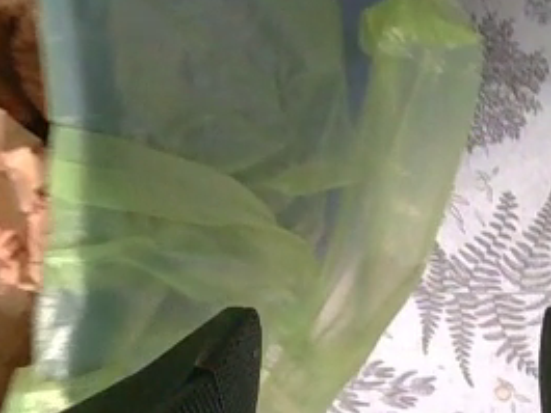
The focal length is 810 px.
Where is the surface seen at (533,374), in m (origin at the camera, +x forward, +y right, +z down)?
(0.377, 0.125, 0.082)

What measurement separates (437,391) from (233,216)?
0.262 metres

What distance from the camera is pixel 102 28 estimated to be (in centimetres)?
13.5

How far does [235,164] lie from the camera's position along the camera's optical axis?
0.179 m

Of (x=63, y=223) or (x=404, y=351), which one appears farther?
(x=404, y=351)

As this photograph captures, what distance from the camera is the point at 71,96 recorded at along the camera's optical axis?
0.133m

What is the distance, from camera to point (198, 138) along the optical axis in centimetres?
16.4

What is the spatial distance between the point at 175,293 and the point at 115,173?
0.094ft

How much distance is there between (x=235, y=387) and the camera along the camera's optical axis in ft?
0.425

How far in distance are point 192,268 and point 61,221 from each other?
3.1 centimetres

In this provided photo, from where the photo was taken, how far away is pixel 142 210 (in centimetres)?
14.6

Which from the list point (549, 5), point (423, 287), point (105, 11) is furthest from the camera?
point (423, 287)

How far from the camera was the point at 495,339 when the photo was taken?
38.4cm

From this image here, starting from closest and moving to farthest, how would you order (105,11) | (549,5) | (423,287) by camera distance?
1. (105,11)
2. (549,5)
3. (423,287)

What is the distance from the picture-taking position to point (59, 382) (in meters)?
0.144

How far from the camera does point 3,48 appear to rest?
0.253m

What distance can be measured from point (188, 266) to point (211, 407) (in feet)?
0.158

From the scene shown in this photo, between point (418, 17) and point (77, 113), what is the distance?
13.7 cm

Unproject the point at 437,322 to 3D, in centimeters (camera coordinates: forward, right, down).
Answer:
(39.8, 8.1, 5.8)

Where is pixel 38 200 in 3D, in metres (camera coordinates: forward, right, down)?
(0.207, -0.057, -0.001)

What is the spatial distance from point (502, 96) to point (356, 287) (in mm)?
165

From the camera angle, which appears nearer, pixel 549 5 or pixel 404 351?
pixel 549 5

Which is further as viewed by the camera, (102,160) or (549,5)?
(549,5)
